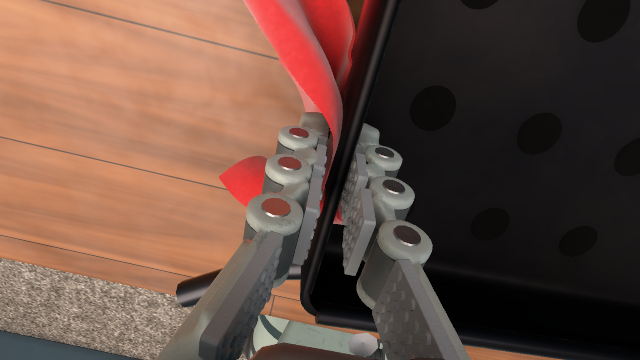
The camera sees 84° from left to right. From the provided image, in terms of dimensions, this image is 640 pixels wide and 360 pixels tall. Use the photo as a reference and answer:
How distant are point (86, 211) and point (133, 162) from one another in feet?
0.249

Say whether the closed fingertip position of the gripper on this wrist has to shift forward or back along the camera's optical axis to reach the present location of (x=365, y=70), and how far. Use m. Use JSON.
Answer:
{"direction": "back", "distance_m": 0.032}

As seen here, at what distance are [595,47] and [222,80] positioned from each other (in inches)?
8.08

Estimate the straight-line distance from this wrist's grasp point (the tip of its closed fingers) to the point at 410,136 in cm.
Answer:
4.8

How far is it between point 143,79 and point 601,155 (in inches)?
10.97

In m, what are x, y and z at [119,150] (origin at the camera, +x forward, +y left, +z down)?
(0.273, 0.155, -0.023)

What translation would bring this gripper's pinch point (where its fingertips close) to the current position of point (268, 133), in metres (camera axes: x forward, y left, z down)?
(0.107, 0.043, -0.025)

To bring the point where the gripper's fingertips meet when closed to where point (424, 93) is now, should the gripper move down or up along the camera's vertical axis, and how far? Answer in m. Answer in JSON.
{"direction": "up", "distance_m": 0.031}

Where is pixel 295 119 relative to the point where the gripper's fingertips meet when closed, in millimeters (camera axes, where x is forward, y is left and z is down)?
(100, 23, -33)

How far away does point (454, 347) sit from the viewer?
0.231 feet

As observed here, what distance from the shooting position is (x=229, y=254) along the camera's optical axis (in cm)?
32.1

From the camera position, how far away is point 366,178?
0.119m

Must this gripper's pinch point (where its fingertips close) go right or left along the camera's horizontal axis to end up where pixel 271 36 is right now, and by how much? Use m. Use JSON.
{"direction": "left", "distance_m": 0.024}

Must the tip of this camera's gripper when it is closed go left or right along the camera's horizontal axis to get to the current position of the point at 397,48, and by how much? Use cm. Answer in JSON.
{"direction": "right", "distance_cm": 2.8}

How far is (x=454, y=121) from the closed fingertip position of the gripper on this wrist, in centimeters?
6.7

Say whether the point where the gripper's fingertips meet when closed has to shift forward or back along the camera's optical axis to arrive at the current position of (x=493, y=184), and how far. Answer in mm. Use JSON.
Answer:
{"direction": "forward", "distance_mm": 40}

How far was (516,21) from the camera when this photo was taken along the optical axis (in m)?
0.153

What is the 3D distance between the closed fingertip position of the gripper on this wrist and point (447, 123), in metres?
0.063

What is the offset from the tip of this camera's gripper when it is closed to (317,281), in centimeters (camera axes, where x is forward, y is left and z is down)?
(3.4, 0.8, 6.1)

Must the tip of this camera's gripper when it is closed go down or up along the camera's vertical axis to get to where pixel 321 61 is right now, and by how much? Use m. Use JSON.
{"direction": "up", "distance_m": 0.035}
